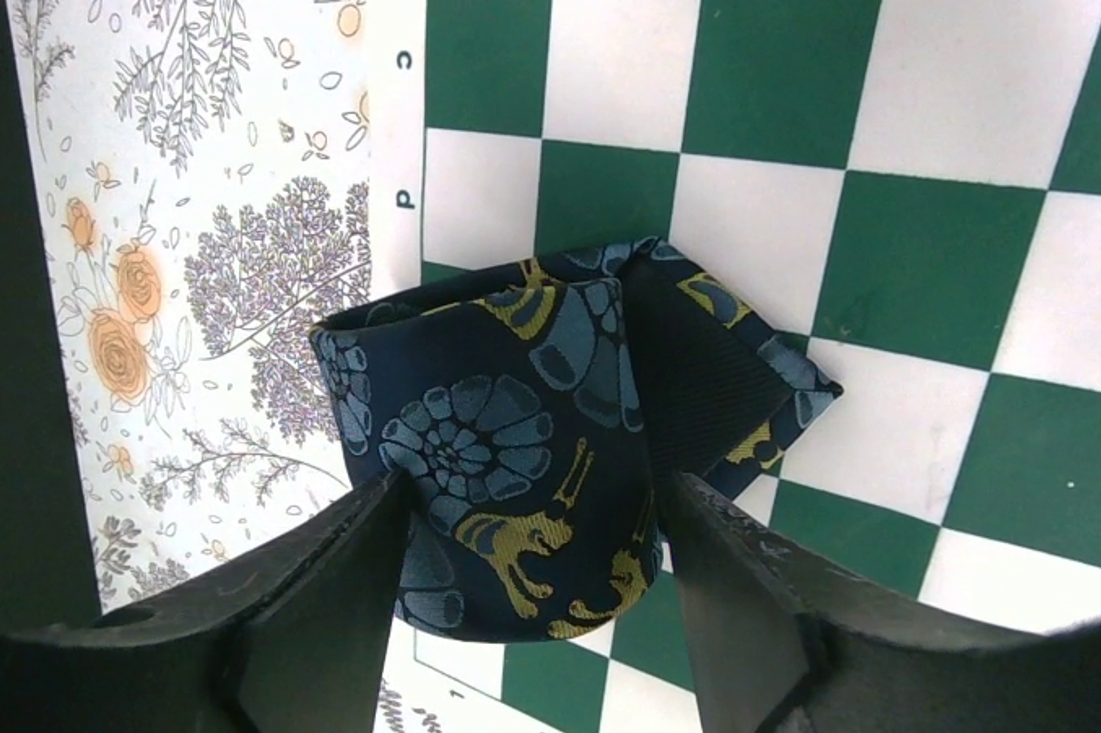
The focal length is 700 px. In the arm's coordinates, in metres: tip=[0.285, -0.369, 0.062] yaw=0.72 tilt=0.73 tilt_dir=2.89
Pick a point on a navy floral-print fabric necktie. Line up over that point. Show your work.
Navy floral-print fabric necktie: pixel (552, 377)
Spot straight below the gripper: (538, 485)
Offset right in the image ≈ 0.005 m
Offset up in the image ≈ 0.026 m
Image right, in the arm's axes = (cos(yaw), sin(yaw)) = (cos(0.72), sin(0.72)) = (0.752, 0.659)
Image up, in the arm's axes = (-sin(yaw), cos(yaw)) = (-0.659, 0.752)
Move = offset right × image right + offset up × image up = 0.005 × (0.752, 0.659) + 0.026 × (-0.659, 0.752) = (-0.013, 0.023) m
New position = tip + move = (0.285, -0.369) + (-0.013, 0.023) = (0.272, -0.346) m
Distance to move = √((-0.013)² + 0.023²) = 0.026 m
Lined up to begin with (within 0.02 m)? 0.026 ≥ 0.02, so no
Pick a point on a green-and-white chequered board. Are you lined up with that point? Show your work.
Green-and-white chequered board: pixel (934, 166)
Spot straight below the gripper: (538, 485)
Offset right in the image ≈ 0.067 m
Offset up in the image ≈ 0.066 m
Image right, in the arm's axes = (cos(yaw), sin(yaw)) = (cos(0.72), sin(0.72)) = (0.752, 0.659)
Image up, in the arm's axes = (-sin(yaw), cos(yaw)) = (-0.659, 0.752)
Move = offset right × image right + offset up × image up = 0.067 × (0.752, 0.659) + 0.066 × (-0.659, 0.752) = (0.007, 0.094) m
New position = tip + move = (0.285, -0.369) + (0.007, 0.094) = (0.292, -0.275) m
Distance to move = √(0.007² + 0.094²) = 0.094 m
Lined up (within 0.02 m)? 0.094 ≥ 0.02, so no
